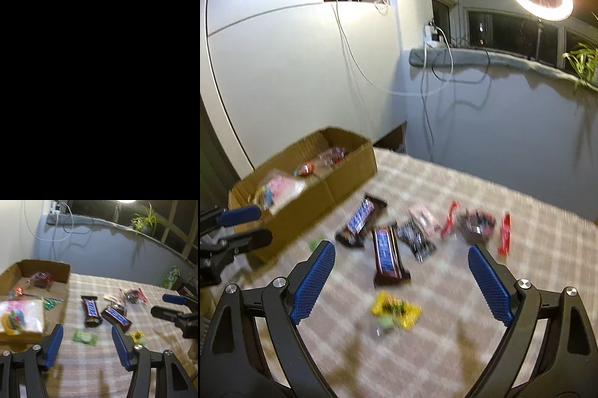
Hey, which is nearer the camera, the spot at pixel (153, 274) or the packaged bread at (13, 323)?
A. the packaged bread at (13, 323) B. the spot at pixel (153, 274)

A. the packaged bread at (13, 323)

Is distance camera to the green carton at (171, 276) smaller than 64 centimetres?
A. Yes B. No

B. No

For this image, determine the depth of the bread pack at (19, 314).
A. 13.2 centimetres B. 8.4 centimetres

A. 13.2 centimetres

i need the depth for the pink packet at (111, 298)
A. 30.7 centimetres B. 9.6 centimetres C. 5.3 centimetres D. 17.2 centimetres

A. 30.7 centimetres

